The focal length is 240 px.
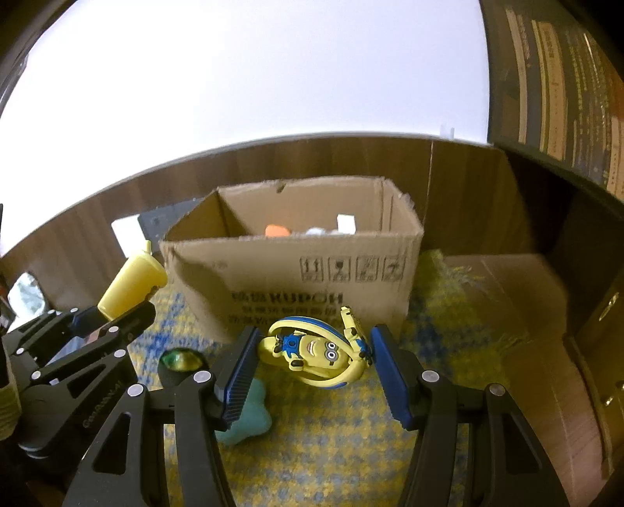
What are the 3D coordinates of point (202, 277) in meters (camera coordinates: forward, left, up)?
(0.204, 0.103, -0.008)

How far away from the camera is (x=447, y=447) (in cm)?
4.0

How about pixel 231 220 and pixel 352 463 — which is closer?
pixel 352 463

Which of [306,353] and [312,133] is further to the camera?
[312,133]

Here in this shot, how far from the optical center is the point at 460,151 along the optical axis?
0.283 metres

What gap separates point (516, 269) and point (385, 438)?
1.329ft

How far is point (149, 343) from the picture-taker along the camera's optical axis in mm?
276

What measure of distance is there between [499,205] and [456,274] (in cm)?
15.8

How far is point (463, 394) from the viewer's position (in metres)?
0.062

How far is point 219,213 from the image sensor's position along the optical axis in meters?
0.313

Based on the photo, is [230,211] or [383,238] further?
[230,211]

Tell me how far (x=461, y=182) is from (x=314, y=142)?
23.5cm

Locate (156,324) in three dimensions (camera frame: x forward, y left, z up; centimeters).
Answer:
(30.6, 24.6, -8.6)

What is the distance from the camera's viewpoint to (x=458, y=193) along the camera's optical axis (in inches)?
12.78

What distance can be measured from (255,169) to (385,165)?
0.183 metres

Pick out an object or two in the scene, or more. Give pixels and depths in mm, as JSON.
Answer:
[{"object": "yellow Minion toy", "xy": [318, 351], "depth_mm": 101}, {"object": "open cardboard box", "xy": [296, 269], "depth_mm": 189}]

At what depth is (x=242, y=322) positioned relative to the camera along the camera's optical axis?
0.241 meters

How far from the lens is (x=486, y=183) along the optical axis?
0.308 metres
